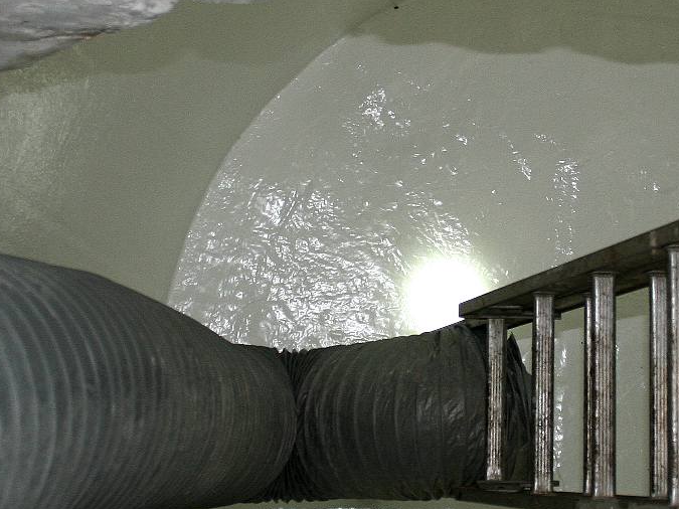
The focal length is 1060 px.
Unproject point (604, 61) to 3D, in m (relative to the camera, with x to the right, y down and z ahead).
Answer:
(0.64, -0.46, 2.49)

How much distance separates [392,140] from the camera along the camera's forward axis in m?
2.55

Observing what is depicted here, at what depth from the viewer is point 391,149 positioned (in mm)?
2551

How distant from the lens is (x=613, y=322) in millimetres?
1456

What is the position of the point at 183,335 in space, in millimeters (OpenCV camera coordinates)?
(-202, 107, 1418)

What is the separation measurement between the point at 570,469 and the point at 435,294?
52 centimetres

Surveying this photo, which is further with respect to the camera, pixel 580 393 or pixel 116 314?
pixel 580 393

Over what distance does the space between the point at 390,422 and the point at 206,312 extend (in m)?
0.94

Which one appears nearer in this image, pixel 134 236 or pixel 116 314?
pixel 116 314

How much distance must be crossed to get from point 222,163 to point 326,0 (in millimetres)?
481

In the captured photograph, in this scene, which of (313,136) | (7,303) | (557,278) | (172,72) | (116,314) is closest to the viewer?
(7,303)

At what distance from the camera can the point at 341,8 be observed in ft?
7.92

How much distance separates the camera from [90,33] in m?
1.44

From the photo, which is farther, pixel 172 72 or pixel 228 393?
pixel 172 72

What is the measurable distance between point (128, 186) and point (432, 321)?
760 millimetres

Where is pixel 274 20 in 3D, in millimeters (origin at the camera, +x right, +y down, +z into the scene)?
(-136, -501, 2290)

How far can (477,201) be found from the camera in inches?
98.7

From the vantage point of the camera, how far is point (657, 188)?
2.43 m

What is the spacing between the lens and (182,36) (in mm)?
2115

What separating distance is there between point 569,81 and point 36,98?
124 cm

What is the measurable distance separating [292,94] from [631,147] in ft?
2.70

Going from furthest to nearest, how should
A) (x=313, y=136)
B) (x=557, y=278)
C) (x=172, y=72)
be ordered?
1. (x=313, y=136)
2. (x=172, y=72)
3. (x=557, y=278)

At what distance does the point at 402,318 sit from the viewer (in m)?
2.51
